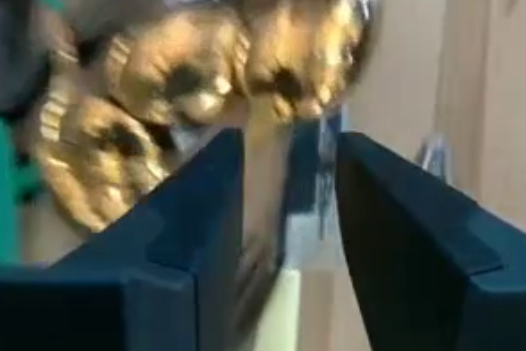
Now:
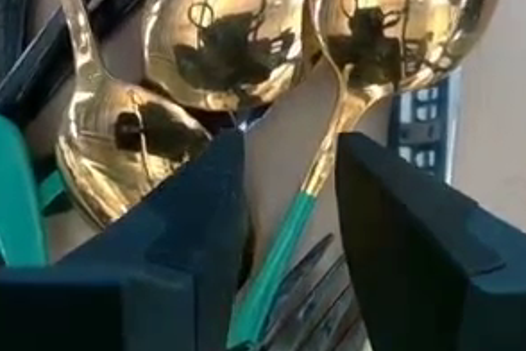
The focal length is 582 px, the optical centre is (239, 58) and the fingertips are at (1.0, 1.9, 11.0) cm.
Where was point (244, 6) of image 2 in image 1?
[190, 48]
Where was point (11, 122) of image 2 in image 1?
[2, 124]
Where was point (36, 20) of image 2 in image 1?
[32, 47]
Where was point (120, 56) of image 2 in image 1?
[92, 79]
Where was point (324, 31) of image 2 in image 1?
[246, 69]
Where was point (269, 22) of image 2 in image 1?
[207, 61]
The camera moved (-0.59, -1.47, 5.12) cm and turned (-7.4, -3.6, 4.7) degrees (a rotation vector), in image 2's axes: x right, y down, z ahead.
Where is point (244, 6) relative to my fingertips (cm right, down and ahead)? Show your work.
Same point in image 1: (190, 48)
Lens distortion: small
Corrected for the turn = (190, 48) rotated by (7.4, 3.6, -4.7) degrees = (223, -25)
Disparity in y = -25 - 6 = -31 px
Pixels from centre = -25 - 58 = -83 px
Depth = (focal length · move down - pixels from centre · move ahead) / disparity = (582 · (-1.47) - (-83) · 5.12) / (-31) = (-855.54 - (-424.96)) / (-31) = -430.58 / (-31) = 13.9 cm
Right of the camera = (x - centre x) · depth / focal length = (244 - 239) · 13.9 / 582 = 0.1 cm
Down from the camera = (y - centre y) · depth / focal length = (6 - 58) · 13.9 / 582 = -1.2 cm
From the fingertips = (right, down, depth) - fingertips = (0.1, -1.2, 13.9) - (1.0, 1.9, 11.0) = (-0.9, -3.1, 2.9) cm
Would the fingertips close on that exact spot? no
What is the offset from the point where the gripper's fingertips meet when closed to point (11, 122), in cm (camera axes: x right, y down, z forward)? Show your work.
Same point in image 1: (2, 124)
Lens distortion: small
Corrected for the turn = (2, 124) rotated by (7.4, 3.6, -4.7) degrees = (48, 65)
Disparity in y = 65 - 122 = -57 px
Pixels from centre = 65 - 58 = 7 px
Depth = (focal length · move down - pixels from centre · move ahead) / disparity = (582 · (-1.47) - 7 · 5.12) / (-57) = (-855.54 - 35.84) / (-57) = -891.38 / (-57) = 15.6 cm
Right of the camera = (x - centre x) · depth / focal length = (11 - 239) · 15.6 / 582 = -6.1 cm
Down from the camera = (y - centre y) · depth / focal length = (122 - 58) · 15.6 / 582 = 1.7 cm
From the fingertips = (right, down, depth) - fingertips = (-6.1, 1.7, 15.6) - (1.0, 1.9, 11.0) = (-7.1, -0.2, 4.6) cm
Would the fingertips close on that exact spot? no
